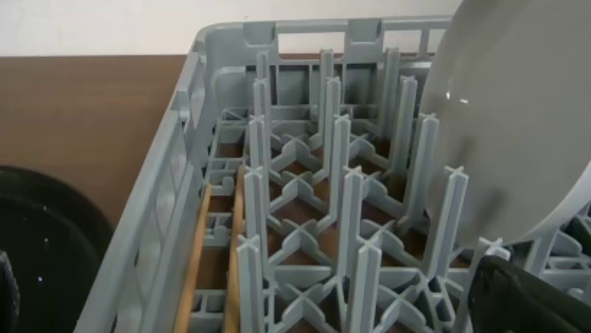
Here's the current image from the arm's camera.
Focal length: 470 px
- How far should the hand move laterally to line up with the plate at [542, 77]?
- Right: 176 millimetres
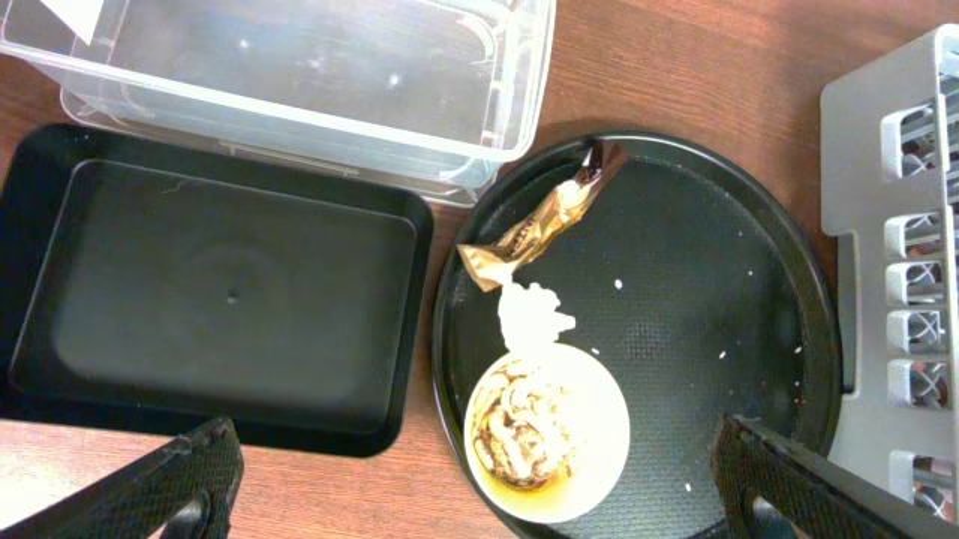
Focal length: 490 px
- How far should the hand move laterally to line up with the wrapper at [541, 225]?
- Right: 48 millimetres
